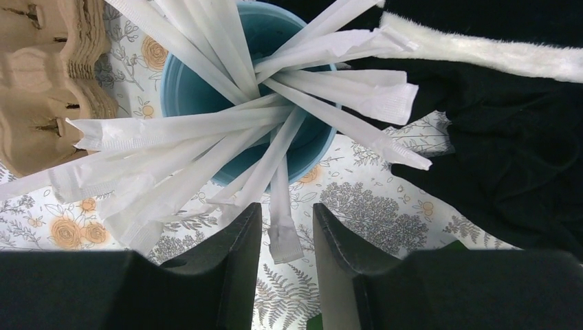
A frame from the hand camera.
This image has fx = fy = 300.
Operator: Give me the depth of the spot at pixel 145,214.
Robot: About 0.129 m
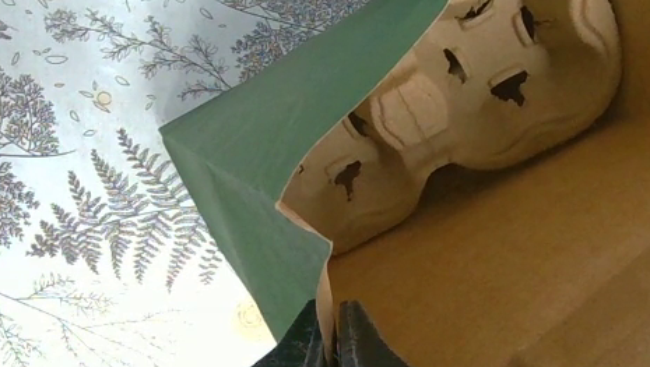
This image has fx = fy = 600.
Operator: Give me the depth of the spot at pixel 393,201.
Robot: About 0.333 m
